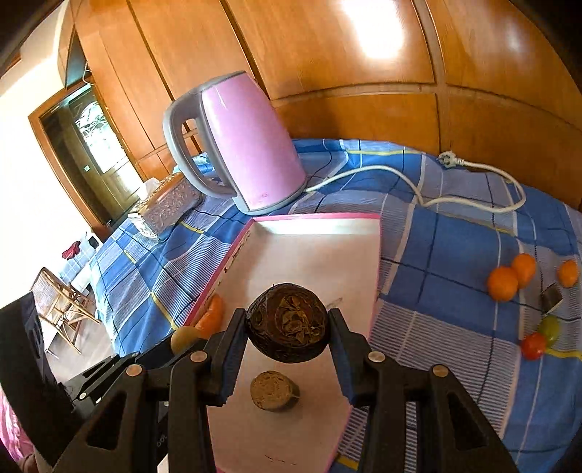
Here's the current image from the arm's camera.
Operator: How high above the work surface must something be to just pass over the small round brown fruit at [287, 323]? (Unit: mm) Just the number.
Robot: 120
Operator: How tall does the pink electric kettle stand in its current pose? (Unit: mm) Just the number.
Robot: 227
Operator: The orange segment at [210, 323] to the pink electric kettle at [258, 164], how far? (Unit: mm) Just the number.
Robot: 237
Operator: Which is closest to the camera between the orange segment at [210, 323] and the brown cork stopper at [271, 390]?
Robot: brown cork stopper
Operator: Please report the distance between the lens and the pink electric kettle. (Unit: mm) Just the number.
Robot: 323
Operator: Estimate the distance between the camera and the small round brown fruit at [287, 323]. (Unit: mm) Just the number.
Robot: 101
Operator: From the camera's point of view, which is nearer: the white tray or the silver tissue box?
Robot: white tray
